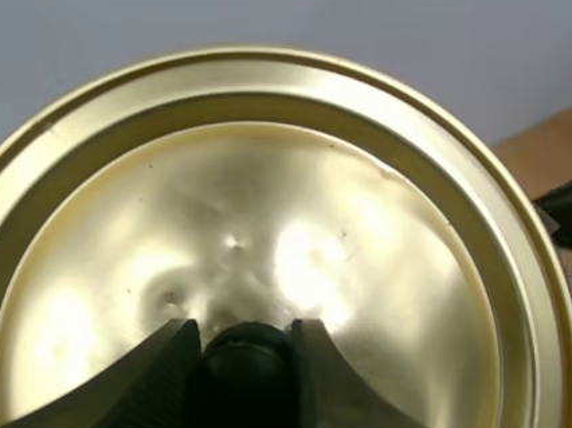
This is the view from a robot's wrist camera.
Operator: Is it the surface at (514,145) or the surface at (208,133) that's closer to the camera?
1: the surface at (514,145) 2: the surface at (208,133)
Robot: 2
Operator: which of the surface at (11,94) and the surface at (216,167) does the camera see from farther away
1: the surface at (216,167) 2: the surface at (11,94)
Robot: 2
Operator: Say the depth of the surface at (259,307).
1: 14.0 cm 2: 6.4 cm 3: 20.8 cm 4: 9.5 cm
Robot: 1
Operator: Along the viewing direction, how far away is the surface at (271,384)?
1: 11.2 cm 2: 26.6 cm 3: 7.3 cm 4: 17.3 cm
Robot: 1
